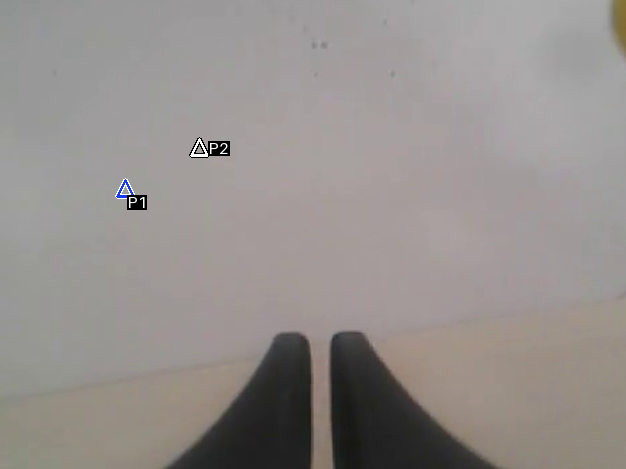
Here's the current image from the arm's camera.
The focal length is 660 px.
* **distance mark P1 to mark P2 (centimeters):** 8.3
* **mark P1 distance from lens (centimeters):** 65.1
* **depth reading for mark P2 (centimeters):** 64.7
